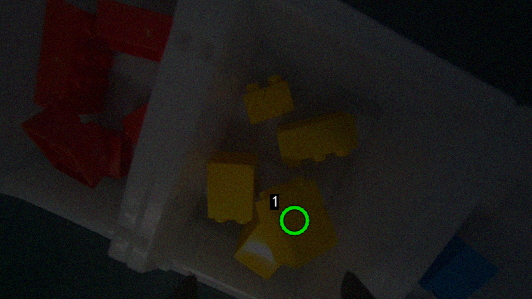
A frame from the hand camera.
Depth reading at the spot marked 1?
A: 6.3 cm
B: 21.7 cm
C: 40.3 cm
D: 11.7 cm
D
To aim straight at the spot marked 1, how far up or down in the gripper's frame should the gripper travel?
1.0 cm up
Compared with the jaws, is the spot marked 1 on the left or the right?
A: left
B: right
B
